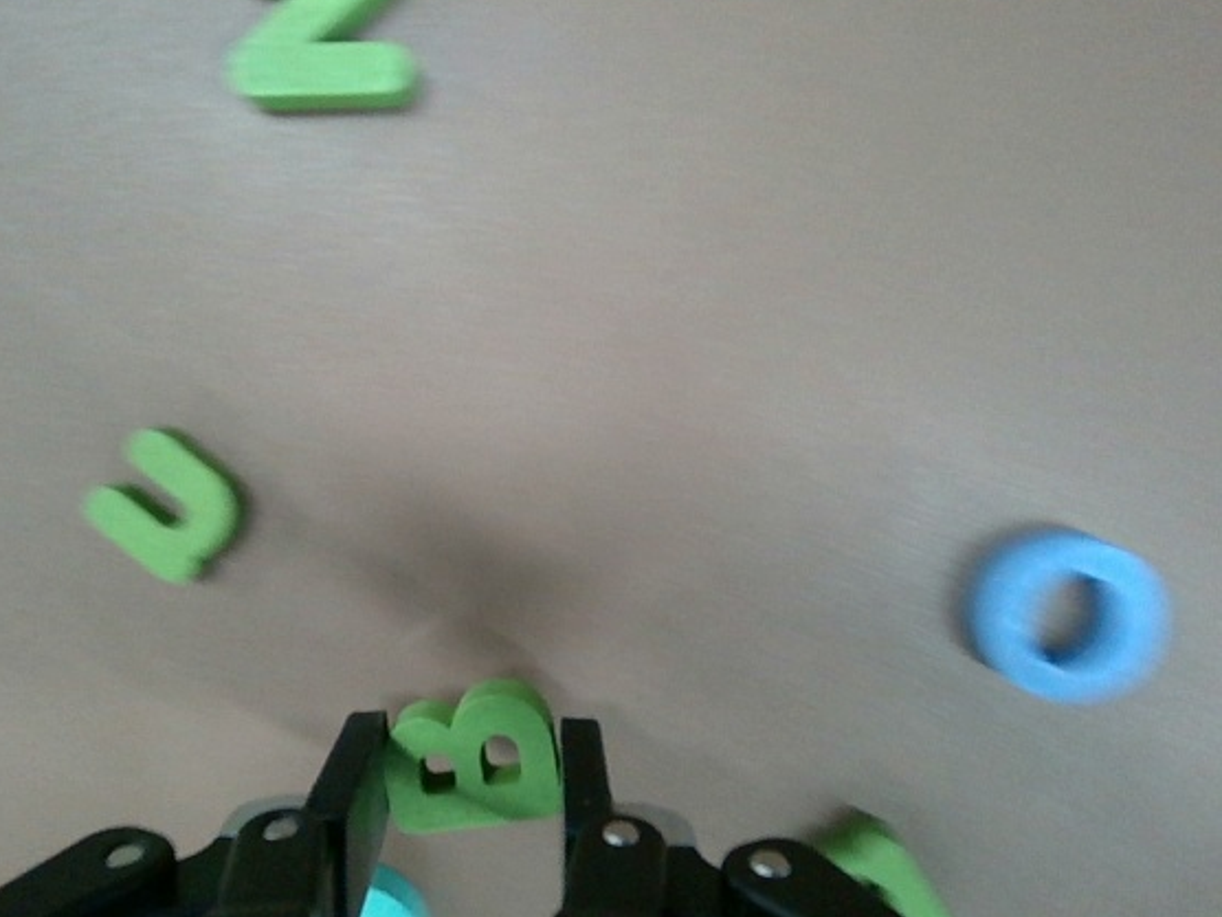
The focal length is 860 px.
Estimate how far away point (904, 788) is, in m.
0.175
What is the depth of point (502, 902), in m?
0.179
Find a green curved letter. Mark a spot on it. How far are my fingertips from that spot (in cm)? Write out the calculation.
Where the fingertips would meet: at (472, 791), depth ≈ 16.4 cm
Green curved letter: at (207, 515), depth ≈ 16.0 cm
Forward = object depth − fingertip depth = 16.0 − 16.4 = -0.4 cm
Right of the fingertips ≈ -4.9 cm
Down from the fingertips ≈ -5.3 cm
Total distance = √(forward² + right² + down²) = √((-0.4)² + (-4.9)² + (-5.3)²) = 7.2 cm
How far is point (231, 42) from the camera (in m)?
0.154
